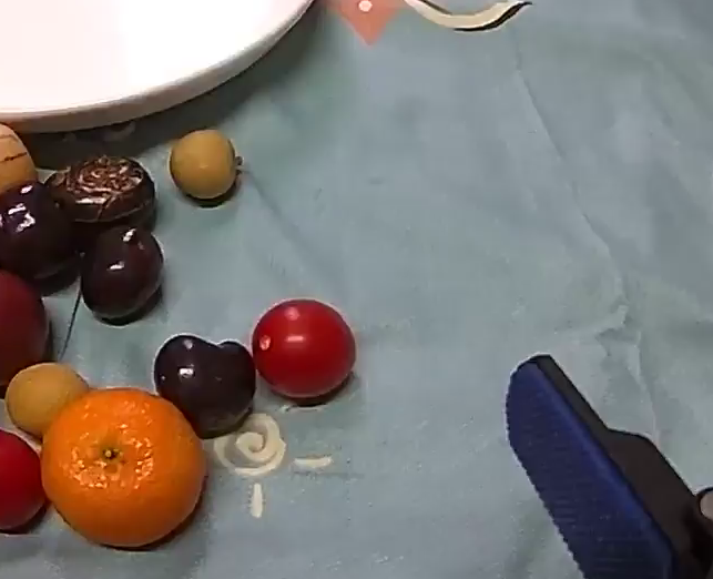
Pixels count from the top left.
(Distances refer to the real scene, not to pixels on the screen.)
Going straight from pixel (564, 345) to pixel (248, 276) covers 4.6 inches.
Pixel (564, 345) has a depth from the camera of 9.3 inches.
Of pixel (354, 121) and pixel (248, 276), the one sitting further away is pixel (354, 121).
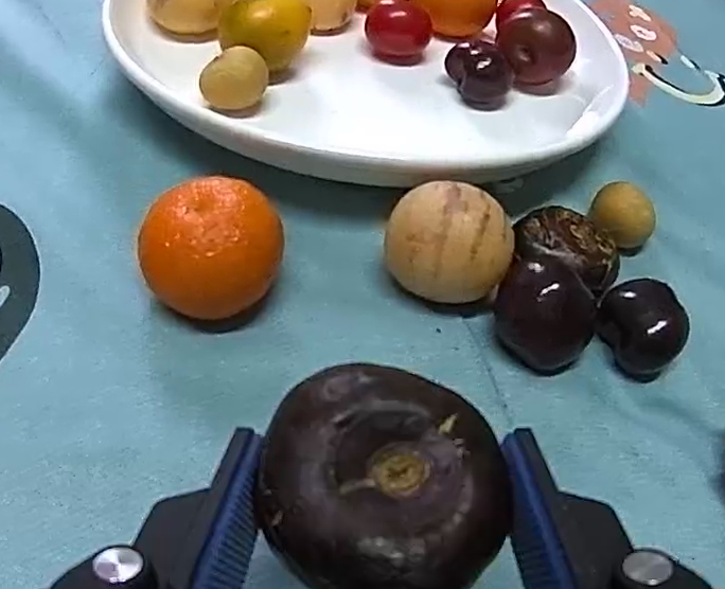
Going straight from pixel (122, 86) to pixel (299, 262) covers 5.1 inches.
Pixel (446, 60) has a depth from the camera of 11.3 inches.
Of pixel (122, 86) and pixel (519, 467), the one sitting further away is pixel (122, 86).
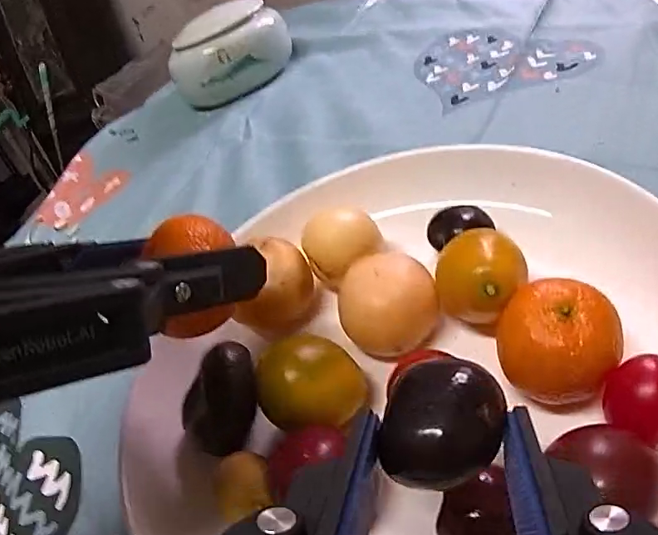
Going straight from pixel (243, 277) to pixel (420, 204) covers 4.9 inches.
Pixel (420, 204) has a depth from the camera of 10.3 inches.
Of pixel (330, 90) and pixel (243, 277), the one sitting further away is pixel (330, 90).
